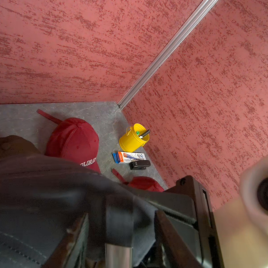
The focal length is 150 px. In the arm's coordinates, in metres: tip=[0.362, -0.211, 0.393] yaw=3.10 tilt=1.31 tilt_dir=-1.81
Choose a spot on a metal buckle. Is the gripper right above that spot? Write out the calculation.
Metal buckle: at (119, 255)
Going straight down, the gripper lands at: (121, 218)
Offset right in the image ≈ 0.005 m
Offset up in the image ≈ -0.016 m
Image right, in the arm's axes = (cos(yaw), sin(yaw)) = (cos(3.10), sin(3.10)) = (-0.999, 0.042)
Image up, in the arm's axes = (-sin(yaw), cos(yaw)) = (-0.042, -0.999)
Move = offset right × image right + offset up × image up = 0.005 × (-0.999, 0.042) + (-0.016) × (-0.042, -0.999) = (-0.004, 0.016) m
New position = tip + move = (0.362, -0.211) + (-0.004, 0.016) = (0.358, -0.195) m
Length of the move = √((-0.004)² + 0.016²) = 0.016 m
Lined up (within 0.02 m)? 0.016 < 0.02, so yes
